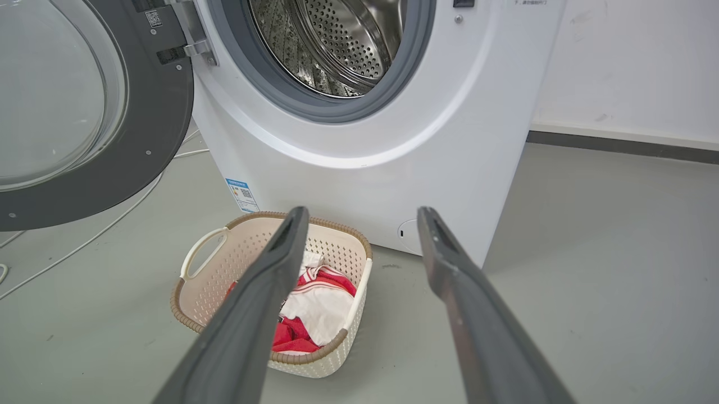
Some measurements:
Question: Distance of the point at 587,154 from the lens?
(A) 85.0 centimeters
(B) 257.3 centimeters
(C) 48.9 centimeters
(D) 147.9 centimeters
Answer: A

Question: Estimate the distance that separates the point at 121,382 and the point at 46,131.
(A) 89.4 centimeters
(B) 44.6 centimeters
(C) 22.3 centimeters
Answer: B

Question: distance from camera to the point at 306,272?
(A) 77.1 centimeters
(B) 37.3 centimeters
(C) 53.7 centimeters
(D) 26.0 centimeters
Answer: C

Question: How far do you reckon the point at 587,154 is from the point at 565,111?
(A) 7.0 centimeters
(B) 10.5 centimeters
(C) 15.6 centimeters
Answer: C

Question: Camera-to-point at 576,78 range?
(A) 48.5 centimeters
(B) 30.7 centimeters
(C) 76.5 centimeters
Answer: C

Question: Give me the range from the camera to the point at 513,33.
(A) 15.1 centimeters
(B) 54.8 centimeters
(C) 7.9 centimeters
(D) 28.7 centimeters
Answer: D

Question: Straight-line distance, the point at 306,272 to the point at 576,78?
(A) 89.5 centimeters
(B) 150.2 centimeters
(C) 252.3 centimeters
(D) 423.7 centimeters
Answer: A

